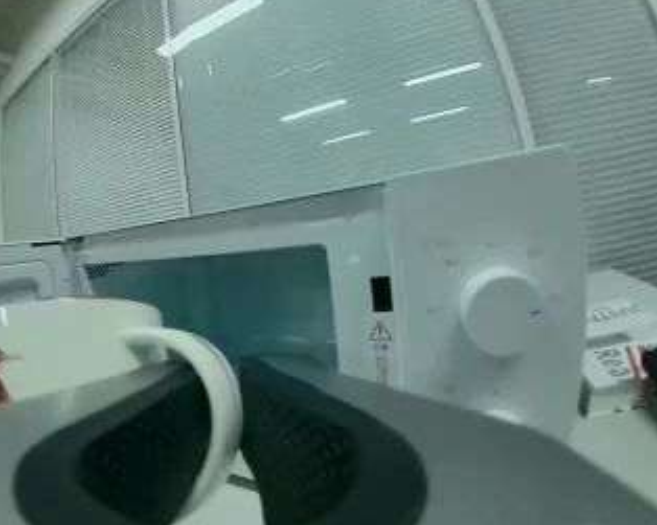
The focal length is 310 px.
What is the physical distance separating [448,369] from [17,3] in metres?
3.54

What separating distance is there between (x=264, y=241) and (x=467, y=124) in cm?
77.6

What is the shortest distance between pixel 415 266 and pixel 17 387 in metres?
0.18

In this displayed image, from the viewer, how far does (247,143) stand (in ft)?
3.15

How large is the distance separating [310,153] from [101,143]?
3.578 feet

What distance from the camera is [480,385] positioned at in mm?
167

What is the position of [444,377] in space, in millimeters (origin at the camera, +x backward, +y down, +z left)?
(-174, 61, -63)

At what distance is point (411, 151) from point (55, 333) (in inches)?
34.67

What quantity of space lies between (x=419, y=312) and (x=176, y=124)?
1185 mm

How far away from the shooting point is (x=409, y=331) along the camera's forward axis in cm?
18.4

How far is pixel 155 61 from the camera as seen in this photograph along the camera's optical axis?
1.01m

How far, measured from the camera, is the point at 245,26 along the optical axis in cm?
88.4

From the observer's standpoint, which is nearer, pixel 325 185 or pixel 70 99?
pixel 325 185

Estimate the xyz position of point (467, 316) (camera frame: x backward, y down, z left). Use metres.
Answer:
(-0.154, 0.026, -0.065)

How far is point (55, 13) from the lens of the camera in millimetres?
1149

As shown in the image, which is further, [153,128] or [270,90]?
[153,128]

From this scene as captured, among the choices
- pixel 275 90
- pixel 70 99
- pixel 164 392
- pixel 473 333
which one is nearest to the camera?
pixel 164 392

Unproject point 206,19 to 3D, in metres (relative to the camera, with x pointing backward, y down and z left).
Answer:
(-0.917, -0.924, 0.414)

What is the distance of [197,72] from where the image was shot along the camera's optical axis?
966 millimetres

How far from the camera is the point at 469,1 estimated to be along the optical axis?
0.71 meters

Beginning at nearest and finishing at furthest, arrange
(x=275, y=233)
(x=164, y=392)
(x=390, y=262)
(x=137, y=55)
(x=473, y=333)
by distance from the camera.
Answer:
1. (x=164, y=392)
2. (x=473, y=333)
3. (x=390, y=262)
4. (x=275, y=233)
5. (x=137, y=55)

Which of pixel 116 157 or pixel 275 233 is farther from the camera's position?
pixel 116 157

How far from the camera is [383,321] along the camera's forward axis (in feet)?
0.68
